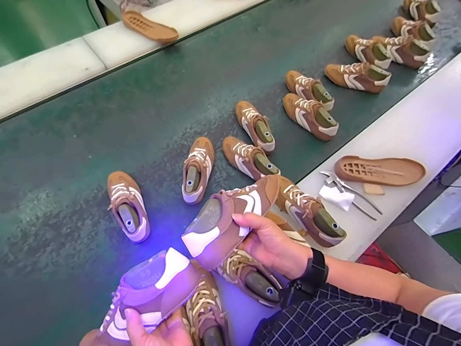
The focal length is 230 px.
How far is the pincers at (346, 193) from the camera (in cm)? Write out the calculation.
Edges: (319, 171), (380, 215)
True size across the line of sight ≈ 21.7 cm
Apparent size = √((380 - 319)² + (215 - 171)²) = 75 px
Distance = focal length × true size / apparent size = 230 × 21.7 / 75 = 66.5 cm
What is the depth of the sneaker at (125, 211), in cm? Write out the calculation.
Edges: (116, 171), (136, 242)
True size across the line of sight ≈ 21.5 cm
Apparent size = √((136 - 116)² + (242 - 171)²) = 74 px
Distance = focal length × true size / apparent size = 230 × 21.5 / 74 = 66.8 cm
